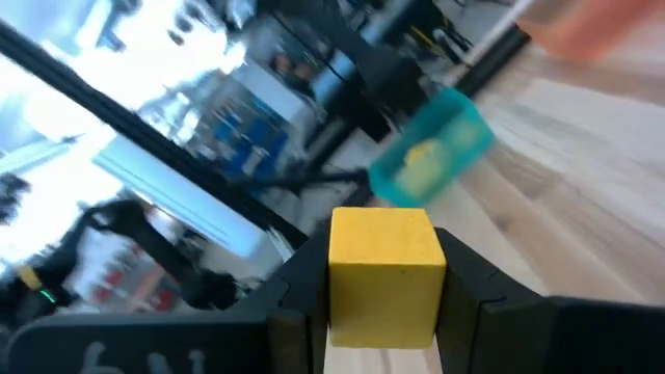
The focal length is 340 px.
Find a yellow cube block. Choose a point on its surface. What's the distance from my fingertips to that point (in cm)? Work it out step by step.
Where the fingertips would meet: at (368, 246), depth ≈ 10.9 cm
Yellow cube block: at (381, 272), depth ≈ 8.2 cm
Forward = object depth - fingertip depth = 8.2 - 10.9 = -2.7 cm
Right of the fingertips ≈ 0.1 cm
Down from the fingertips ≈ 0.2 cm
Straight-line distance = √(forward² + right² + down²) = √((-2.7)² + 0.1² + 0.2²) = 2.7 cm
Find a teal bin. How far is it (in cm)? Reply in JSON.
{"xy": [431, 145], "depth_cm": 47.2}
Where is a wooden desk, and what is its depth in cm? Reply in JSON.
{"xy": [581, 187], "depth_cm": 31.4}
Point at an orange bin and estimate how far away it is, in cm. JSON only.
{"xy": [593, 25], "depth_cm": 41.1}
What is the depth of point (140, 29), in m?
3.46
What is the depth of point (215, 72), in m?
3.82
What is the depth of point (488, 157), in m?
0.46
